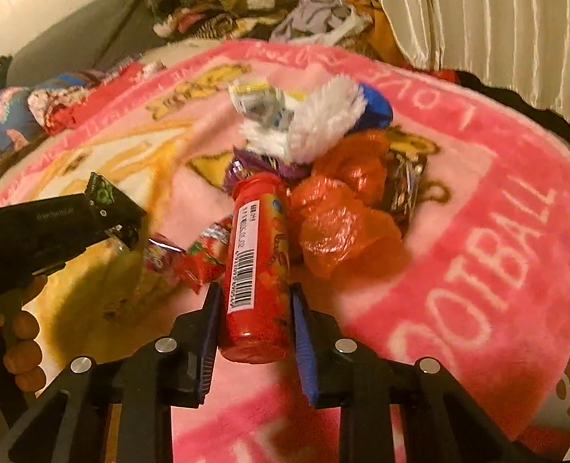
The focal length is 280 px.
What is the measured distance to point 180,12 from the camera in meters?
1.13

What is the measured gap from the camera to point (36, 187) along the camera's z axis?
411 millimetres

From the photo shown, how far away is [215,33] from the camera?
4.048ft

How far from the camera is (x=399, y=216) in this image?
0.18 m

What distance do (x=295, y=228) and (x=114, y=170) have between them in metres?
0.32

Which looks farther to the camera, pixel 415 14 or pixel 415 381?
pixel 415 14

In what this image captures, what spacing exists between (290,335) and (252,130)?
18.9cm

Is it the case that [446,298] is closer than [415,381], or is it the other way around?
[415,381]

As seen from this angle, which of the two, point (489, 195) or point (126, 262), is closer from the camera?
point (489, 195)

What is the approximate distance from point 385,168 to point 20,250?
22.9cm

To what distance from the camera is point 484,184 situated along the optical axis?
0.612ft

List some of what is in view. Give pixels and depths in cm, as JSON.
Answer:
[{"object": "purple wrapper", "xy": [257, 165], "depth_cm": 20.7}, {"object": "white fringed cloth", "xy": [322, 122], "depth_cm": 16.0}, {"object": "barcode label", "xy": [244, 257], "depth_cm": 12.0}, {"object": "crumpled white-and-blue packet", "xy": [261, 104], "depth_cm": 21.1}]

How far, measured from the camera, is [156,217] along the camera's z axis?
231 millimetres

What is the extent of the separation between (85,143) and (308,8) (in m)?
1.22

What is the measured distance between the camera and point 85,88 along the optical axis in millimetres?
980

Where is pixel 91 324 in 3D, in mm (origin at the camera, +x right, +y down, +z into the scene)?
(-151, 76, 178)

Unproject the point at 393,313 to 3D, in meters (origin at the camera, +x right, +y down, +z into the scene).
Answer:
(0.061, 0.045, 0.145)

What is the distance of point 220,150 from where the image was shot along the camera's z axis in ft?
0.93
